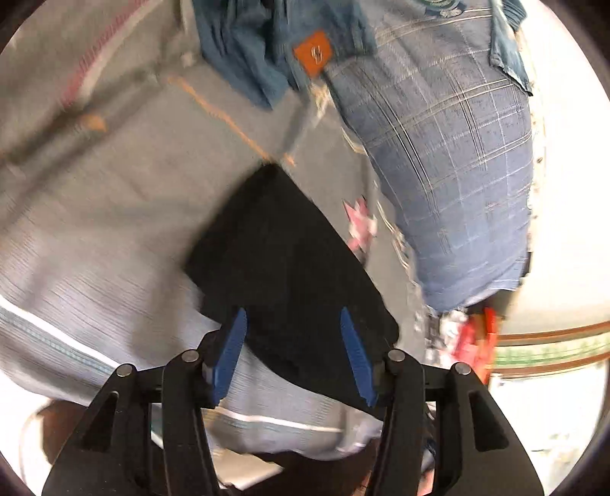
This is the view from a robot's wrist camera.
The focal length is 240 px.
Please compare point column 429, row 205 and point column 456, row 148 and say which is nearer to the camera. Point column 456, row 148.
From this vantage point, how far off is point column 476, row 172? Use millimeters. 414 mm.
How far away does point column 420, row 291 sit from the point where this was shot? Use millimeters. 629 mm.
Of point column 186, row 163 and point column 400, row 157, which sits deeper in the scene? Point column 400, row 157.
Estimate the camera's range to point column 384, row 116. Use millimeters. 375 mm.
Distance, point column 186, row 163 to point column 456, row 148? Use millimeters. 517 mm.
